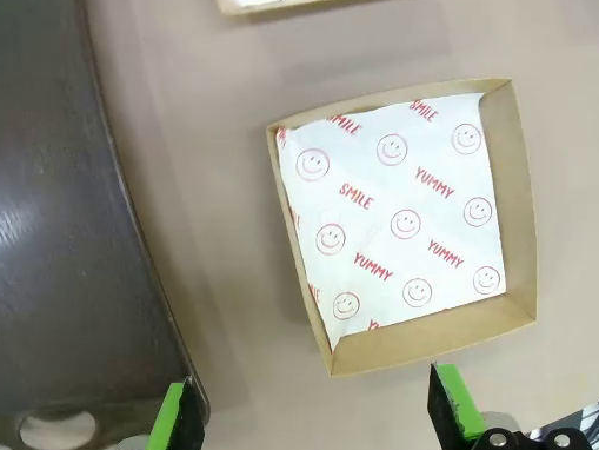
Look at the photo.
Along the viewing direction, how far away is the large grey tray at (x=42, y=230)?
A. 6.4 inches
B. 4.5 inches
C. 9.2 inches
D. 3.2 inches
C.
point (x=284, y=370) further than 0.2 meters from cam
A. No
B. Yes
B.
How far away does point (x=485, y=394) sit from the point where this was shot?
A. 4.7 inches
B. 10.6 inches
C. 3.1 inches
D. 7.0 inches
B.
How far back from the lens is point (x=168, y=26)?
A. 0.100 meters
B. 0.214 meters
B.
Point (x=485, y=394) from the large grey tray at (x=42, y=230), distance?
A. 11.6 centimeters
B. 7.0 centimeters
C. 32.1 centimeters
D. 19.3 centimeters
C.
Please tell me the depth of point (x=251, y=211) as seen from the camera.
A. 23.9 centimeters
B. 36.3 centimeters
A.
